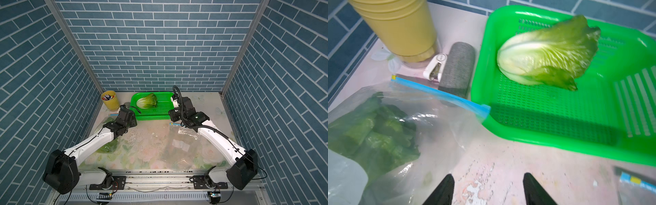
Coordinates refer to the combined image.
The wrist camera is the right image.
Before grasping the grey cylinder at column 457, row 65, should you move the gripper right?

Nope.

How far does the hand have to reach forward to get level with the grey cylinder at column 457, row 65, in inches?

Approximately 8.1 inches.

